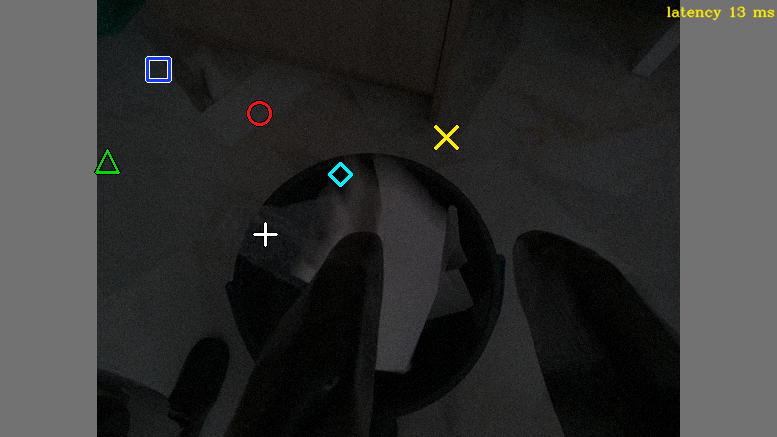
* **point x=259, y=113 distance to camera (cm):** 78.3
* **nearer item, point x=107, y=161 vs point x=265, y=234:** point x=265, y=234
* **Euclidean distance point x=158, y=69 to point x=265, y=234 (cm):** 62.0
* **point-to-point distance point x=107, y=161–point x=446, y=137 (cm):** 65.2
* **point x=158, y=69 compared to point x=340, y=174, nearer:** point x=340, y=174
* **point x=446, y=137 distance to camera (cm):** 76.1
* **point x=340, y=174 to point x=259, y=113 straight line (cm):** 41.6
